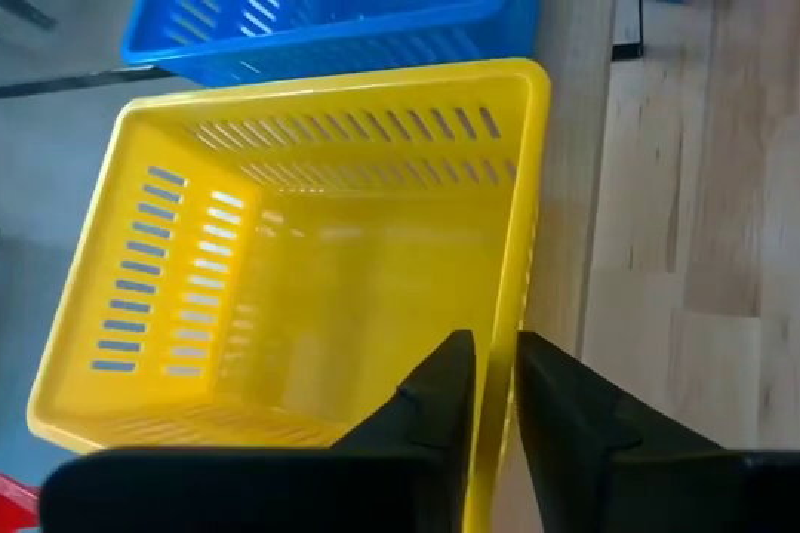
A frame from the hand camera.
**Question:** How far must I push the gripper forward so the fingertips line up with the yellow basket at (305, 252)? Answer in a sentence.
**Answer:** Looking down the gripper's axis, the fingertips are behind the yellow basket at (305, 252) by 9 centimeters.

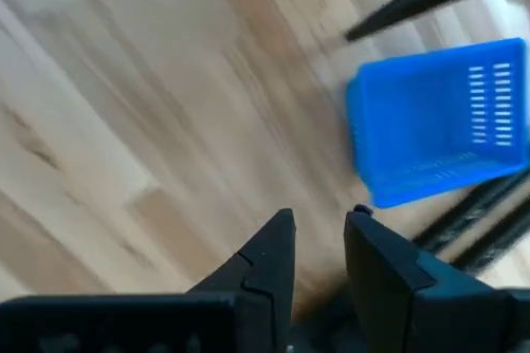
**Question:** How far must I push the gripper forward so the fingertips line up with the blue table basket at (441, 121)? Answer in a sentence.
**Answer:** Looking down the gripper's axis, the fingertips are behind the blue table basket at (441, 121) by 24 centimeters.

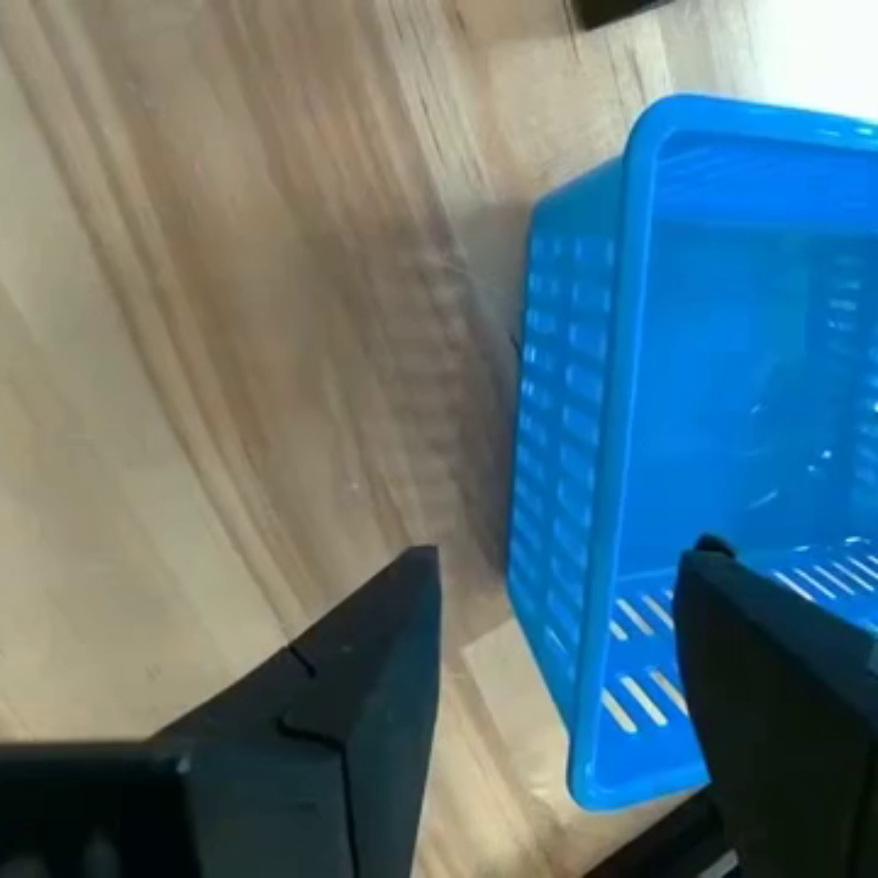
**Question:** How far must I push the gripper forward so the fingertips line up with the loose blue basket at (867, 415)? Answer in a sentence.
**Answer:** Looking down the gripper's axis, the fingertips are behind the loose blue basket at (867, 415) by 11 centimeters.

